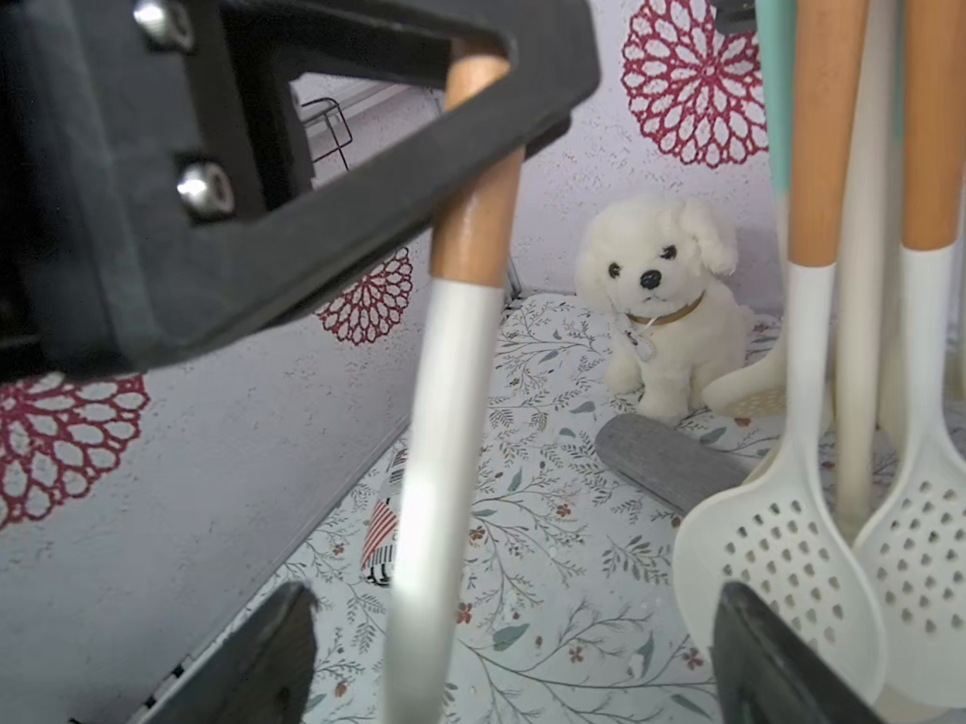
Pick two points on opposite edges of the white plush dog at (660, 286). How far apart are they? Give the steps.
Actual size ~ 22.5 cm
Edges: (643, 197), (686, 414)
Size in the image = sqrt((686 - 643)**2 + (414 - 197)**2) = 221 px
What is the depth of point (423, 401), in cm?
10.1
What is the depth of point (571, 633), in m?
0.422
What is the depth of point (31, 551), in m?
0.476
